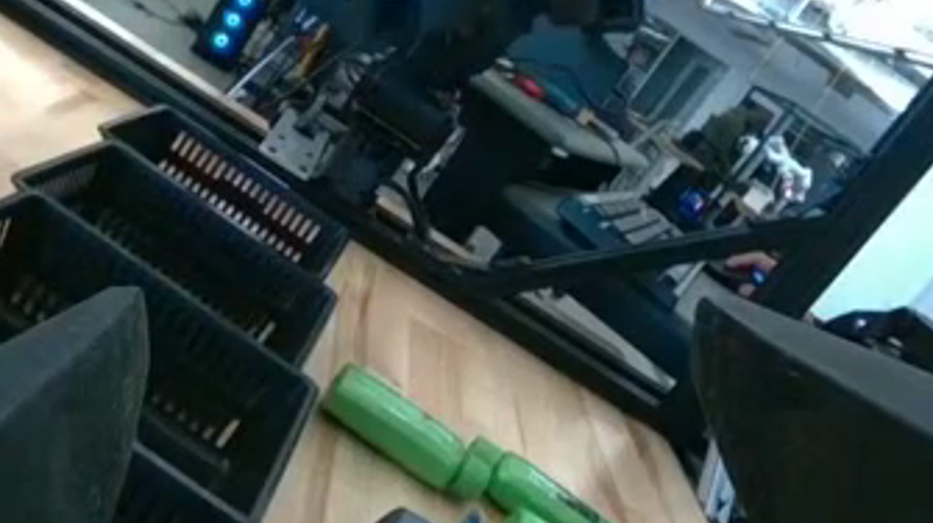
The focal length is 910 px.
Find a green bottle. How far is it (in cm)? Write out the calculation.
Pixel: (399, 429)
Edges: (333, 381), (456, 472)
Apparent span = sqrt((456 - 333)^2 + (472 - 381)^2) = 153 px
Physical span: about 8.4 cm
Depth = focal length * physical span / apparent span = 910 * 8.4 / 153 = 50.0 cm
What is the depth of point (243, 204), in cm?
56.0
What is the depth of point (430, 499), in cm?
49.1
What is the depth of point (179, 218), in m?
0.48
